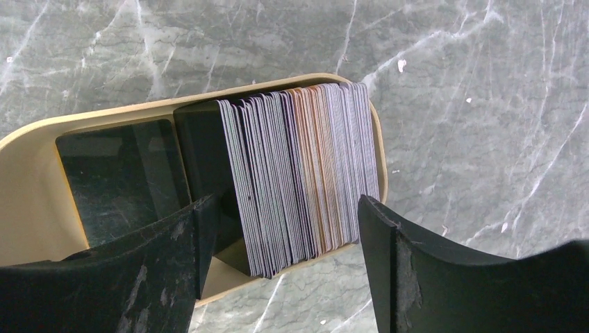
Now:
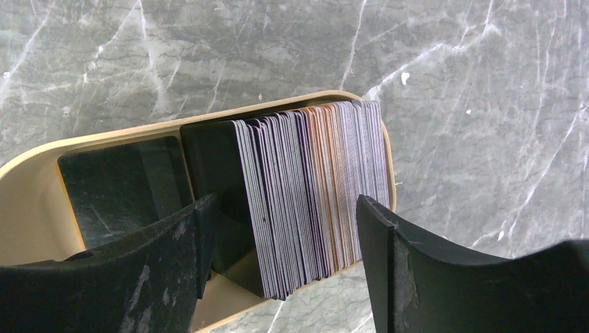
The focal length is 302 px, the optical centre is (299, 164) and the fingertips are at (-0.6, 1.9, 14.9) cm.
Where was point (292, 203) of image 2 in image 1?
[278, 184]
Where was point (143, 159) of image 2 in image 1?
[137, 141]
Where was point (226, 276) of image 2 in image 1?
[218, 257]
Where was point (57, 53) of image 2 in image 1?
[56, 39]
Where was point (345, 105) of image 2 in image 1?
[332, 87]
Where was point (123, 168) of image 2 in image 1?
[118, 149]
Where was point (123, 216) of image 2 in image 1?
[118, 196]
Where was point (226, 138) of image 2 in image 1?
[213, 119]
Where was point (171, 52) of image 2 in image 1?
[166, 38]
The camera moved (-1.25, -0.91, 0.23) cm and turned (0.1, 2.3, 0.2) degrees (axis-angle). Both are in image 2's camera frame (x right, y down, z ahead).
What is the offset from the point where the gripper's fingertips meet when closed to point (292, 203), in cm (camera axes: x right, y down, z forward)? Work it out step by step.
In image 1: (278, 184)
Lens distortion: small
With the camera's turn undone = (278, 184) rotated by (-0.1, -2.3, -0.2) degrees = (266, 185)
Parallax in x = 266 - 292 = -26 px
Pixels from centre = 266 - 299 = -33 px
Depth = (focal length · move right - pixels from centre · move ahead) / parallax = (302 · (-1.25) - (-33) · 0.23) / (-26) = (-377.5 - (-7.59)) / (-26) = -369.91 / (-26) = 14.2 cm
Right of the camera = (x - centre x) · depth / focal length = (292 - 299) · 14.2 / 302 = -0.3 cm
Down from the camera = (y - centre y) · depth / focal length = (203 - 164) · 14.2 / 302 = 1.8 cm
Offset = (right, down, depth) - fingertips = (-0.3, 1.8, 14.2) - (-0.6, 1.9, 14.9) = (0.3, -0.1, -0.7) cm
Between the fingers? yes
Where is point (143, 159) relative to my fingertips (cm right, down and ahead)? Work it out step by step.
In image 1: (137, 141)
Lens distortion: small
With the camera's turn undone = (137, 141) rotated by (-0.1, -2.3, -0.2) degrees = (121, 142)
Parallax in x = 121 - 143 = -22 px
Pixels from centre = 121 - 299 = -178 px
Depth = (focal length · move right - pixels from centre · move ahead) / parallax = (302 · (-1.25) - (-178) · 0.23) / (-22) = (-377.5 - (-40.94)) / (-22) = -336.56 / (-22) = 15.3 cm
Right of the camera = (x - centre x) · depth / focal length = (143 - 299) · 15.3 / 302 = -7.9 cm
Down from the camera = (y - centre y) · depth / focal length = (159 - 164) · 15.3 / 302 = -0.3 cm
Offset = (right, down, depth) - fingertips = (-7.9, -0.3, 15.3) - (-0.6, 1.9, 14.9) = (-7.3, -2.2, 0.4) cm
Between the fingers? no
